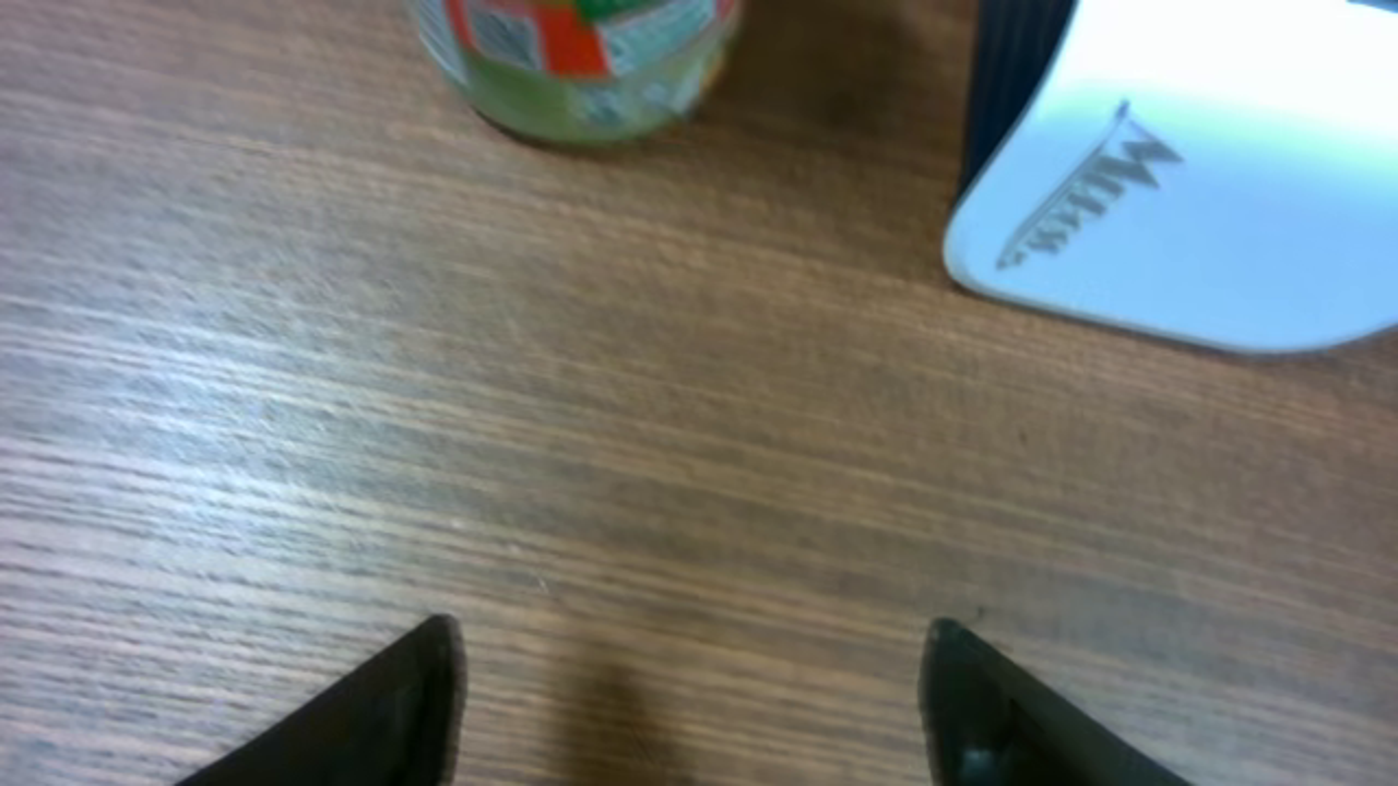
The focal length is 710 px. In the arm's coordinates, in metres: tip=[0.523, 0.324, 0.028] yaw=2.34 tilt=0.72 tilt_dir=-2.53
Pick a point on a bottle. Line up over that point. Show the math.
Bottle: at (579, 73)
Spot straight below the gripper: (668, 637)
Gap right in the image ~ -0.018 m
Gap up in the image ~ 0.093 m
Image right, in the arm's axes = (cos(yaw), sin(yaw)) = (cos(2.34), sin(2.34)) = (-0.696, 0.718)
Image up, in the arm's axes = (-sin(yaw), cos(yaw)) = (-0.718, -0.696)
Move = gap right * image right + gap up * image up = -0.018 * (-0.696, 0.718) + 0.093 * (-0.718, -0.696) = (-0.054, -0.078) m
New position = tip + move = (0.523, 0.324) + (-0.054, -0.078) = (0.469, 0.246) m
Length of the move = sqrt((-0.054)**2 + (-0.078)**2) = 0.095 m
Lined up to begin with (within 0.02 m)? 0.095 >= 0.02, so no
